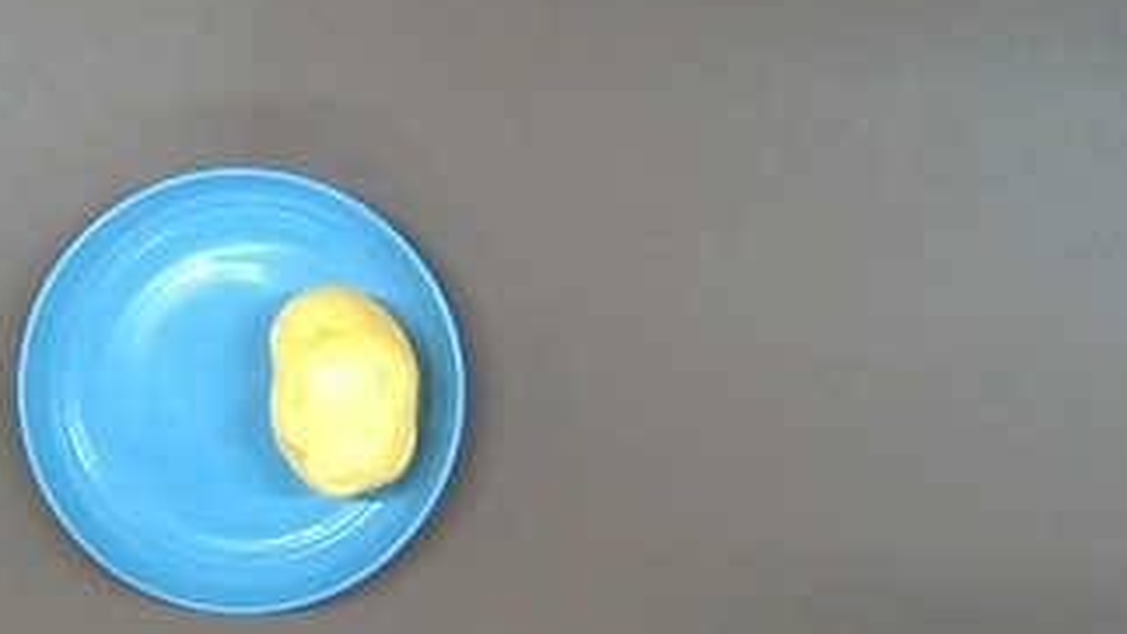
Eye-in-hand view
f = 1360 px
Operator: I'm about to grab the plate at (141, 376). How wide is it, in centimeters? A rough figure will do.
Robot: About 20 cm
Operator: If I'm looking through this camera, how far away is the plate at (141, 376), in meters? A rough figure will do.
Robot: About 0.62 m
